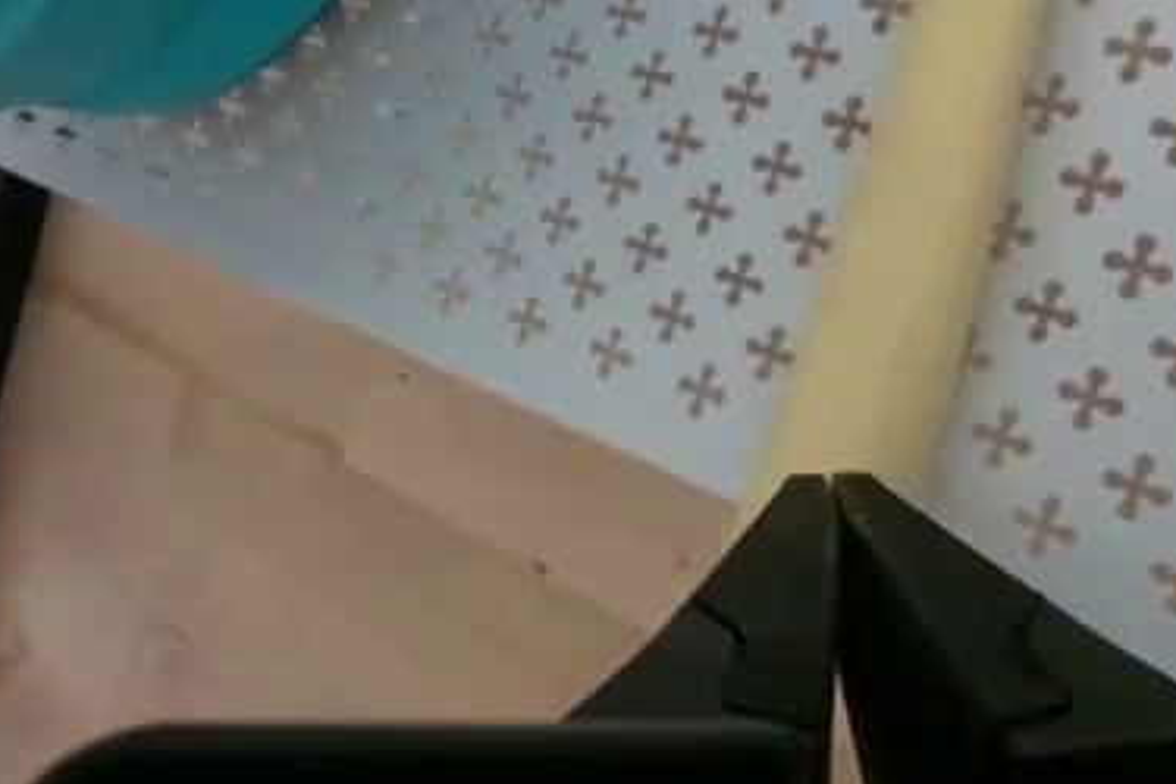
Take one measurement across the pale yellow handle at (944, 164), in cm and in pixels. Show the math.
Real span ≈ 1.6 cm
Endpoints: (873, 139), (1006, 186)
Span in pixels = √((1006 − 873)² + (186 − 139)²) = 141 px
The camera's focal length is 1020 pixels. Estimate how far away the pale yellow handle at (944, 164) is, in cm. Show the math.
Depth = focal length × real span ÷ span in pixels = 1020 × 1.6 ÷ 141 = 11.6 cm
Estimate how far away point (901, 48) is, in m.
0.131
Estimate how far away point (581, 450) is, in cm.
31.4
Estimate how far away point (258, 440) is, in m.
0.378
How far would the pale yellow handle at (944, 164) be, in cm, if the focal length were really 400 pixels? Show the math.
Depth = focal length × real span ÷ span in pixels = 400 × 1.6 ÷ 141 = 4.5 cm
